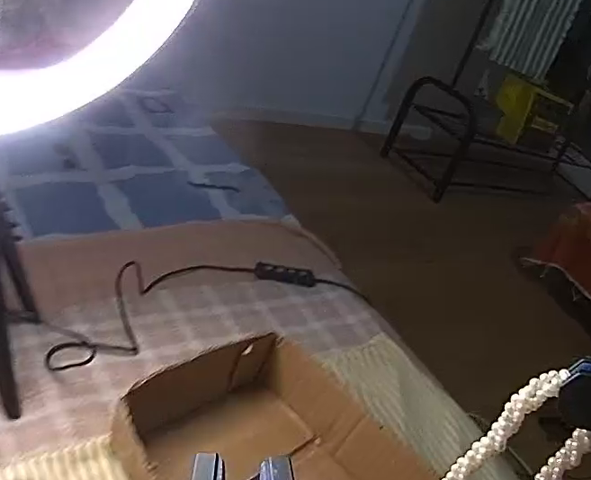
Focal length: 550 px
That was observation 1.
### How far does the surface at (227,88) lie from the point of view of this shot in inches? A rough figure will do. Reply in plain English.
About 74 in from the camera.

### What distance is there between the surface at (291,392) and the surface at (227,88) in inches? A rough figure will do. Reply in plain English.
Roughly 63 in in a straight line.

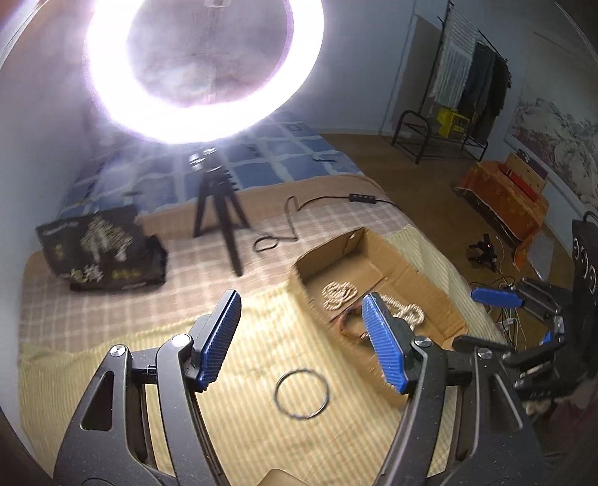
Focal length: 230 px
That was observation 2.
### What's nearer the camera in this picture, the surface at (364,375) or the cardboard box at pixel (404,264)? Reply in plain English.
That's the surface at (364,375).

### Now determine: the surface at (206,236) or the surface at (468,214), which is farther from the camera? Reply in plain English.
I'd go with the surface at (468,214).

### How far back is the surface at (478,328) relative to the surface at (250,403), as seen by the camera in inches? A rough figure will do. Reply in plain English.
My estimate is 4 in.

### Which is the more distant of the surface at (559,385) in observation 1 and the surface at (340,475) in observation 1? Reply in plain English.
The surface at (340,475) in observation 1 is further away.

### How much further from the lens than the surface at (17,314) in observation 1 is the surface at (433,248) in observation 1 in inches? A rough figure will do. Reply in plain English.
Something like 46 in.

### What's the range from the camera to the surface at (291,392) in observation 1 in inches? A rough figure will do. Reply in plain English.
18 in, roughly.

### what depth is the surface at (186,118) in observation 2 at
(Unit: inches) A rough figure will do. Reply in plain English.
Its depth is about 8 in.

